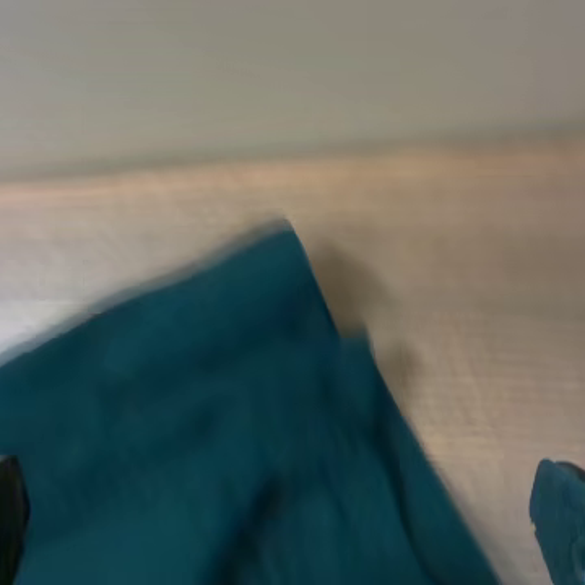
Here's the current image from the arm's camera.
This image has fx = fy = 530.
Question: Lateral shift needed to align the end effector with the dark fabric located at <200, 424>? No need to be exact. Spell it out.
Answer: Forty-five millimetres left

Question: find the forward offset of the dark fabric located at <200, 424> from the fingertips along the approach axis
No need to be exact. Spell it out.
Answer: One hundred thirty-eight millimetres

